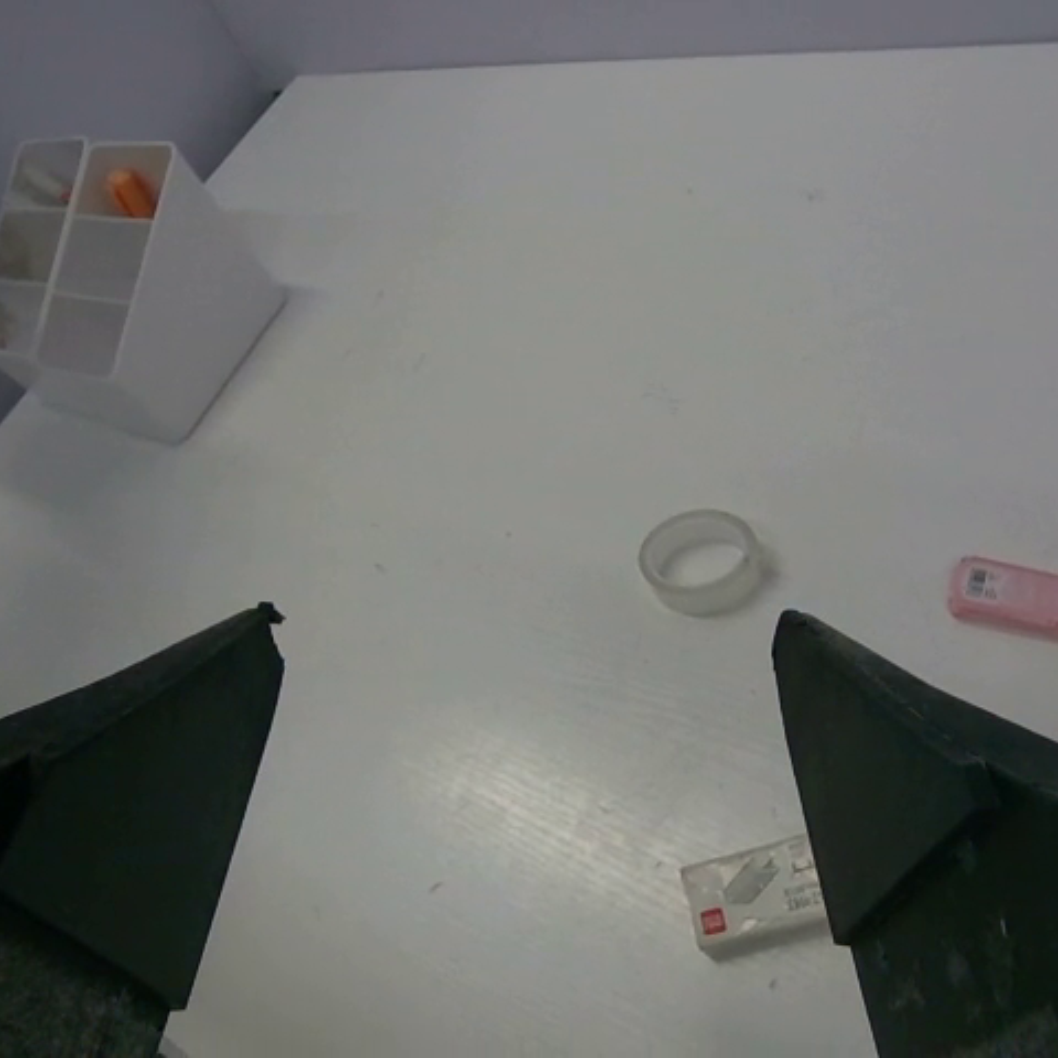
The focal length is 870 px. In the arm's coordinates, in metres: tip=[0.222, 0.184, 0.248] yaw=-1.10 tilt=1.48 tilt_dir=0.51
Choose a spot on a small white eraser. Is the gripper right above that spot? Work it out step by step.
Small white eraser: at (754, 893)
Spot straight below the gripper: (754, 891)
Offset right in the picture: about 0.000 m
Offset up in the picture: about -0.001 m
Picture right, in the arm's axes = (cos(yaw), sin(yaw)) = (cos(-1.10), sin(-1.10)) = (0.454, -0.891)
Picture up, in the arm's axes = (-sin(yaw), cos(yaw)) = (0.891, 0.454)
Move = offset right * picture right + offset up * picture up = 0.000 * (0.454, -0.891) + (-0.001) * (0.891, 0.454) = (-0.001, 0.000) m
Target = tip + move = (0.222, 0.184) + (-0.001, 0.000) = (0.221, 0.184) m
Length of the move = sqrt((-0.001)^2 + 0.000^2) = 0.001 m
Lined up (within 0.02 m)? 0.001 < 0.02, so yes
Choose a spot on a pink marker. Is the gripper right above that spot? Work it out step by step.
Pink marker: at (995, 594)
Spot straight below the gripper: (754, 891)
Offset right in the picture: about 0.109 m
Offset up in the picture: about 0.105 m
Picture right, in the arm's axes = (cos(yaw), sin(yaw)) = (cos(-1.10), sin(-1.10)) = (0.454, -0.891)
Picture up, in the arm's axes = (-sin(yaw), cos(yaw)) = (0.891, 0.454)
Move = offset right * picture right + offset up * picture up = 0.109 * (0.454, -0.891) + 0.105 * (0.891, 0.454) = (0.143, -0.049) m
Target = tip + move = (0.222, 0.184) + (0.143, -0.049) = (0.365, 0.135) m
Length of the move = sqrt(0.143^2 + (-0.049)^2) = 0.151 m
Lined up (within 0.02 m)? 0.151 >= 0.02, so no
